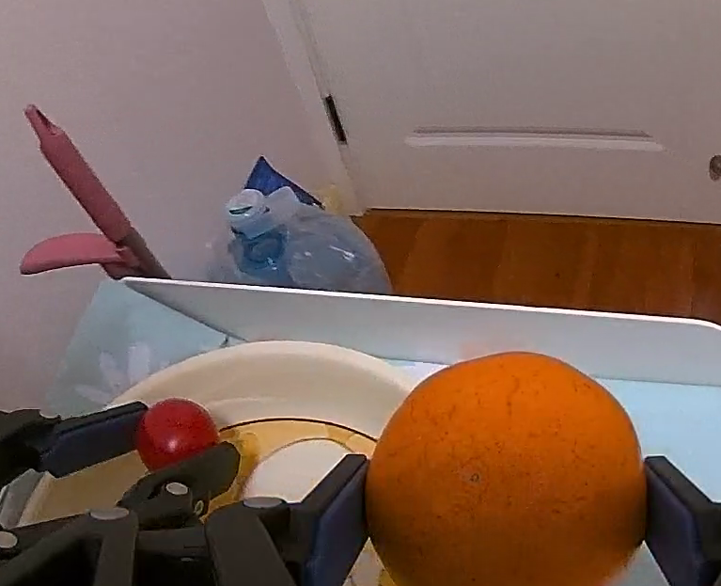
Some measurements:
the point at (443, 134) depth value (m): 1.32
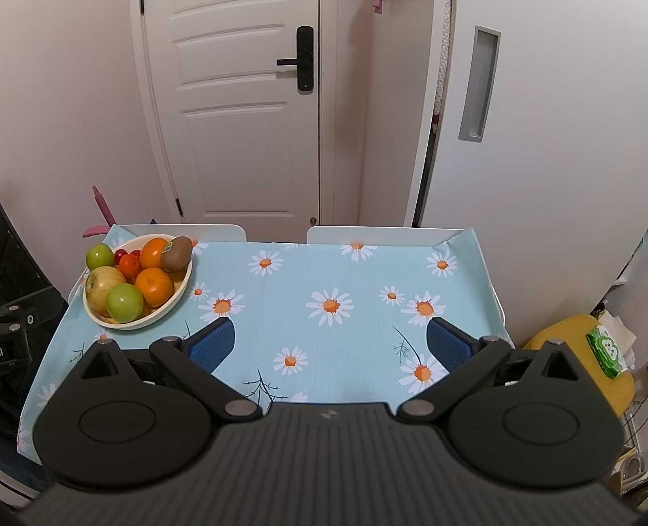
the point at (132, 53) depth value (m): 0.91
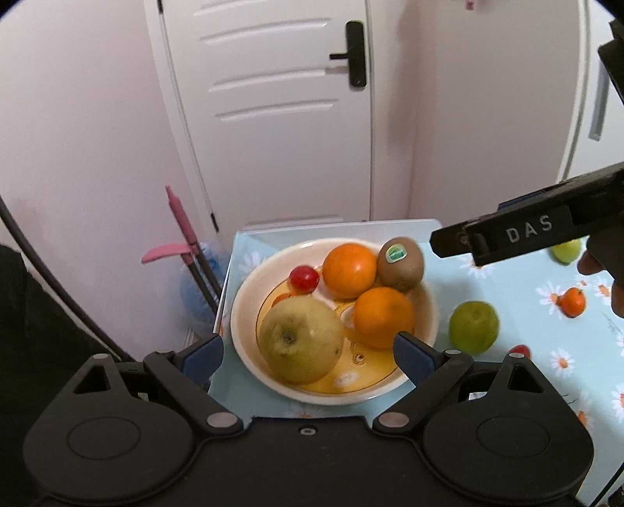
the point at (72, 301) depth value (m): 0.33
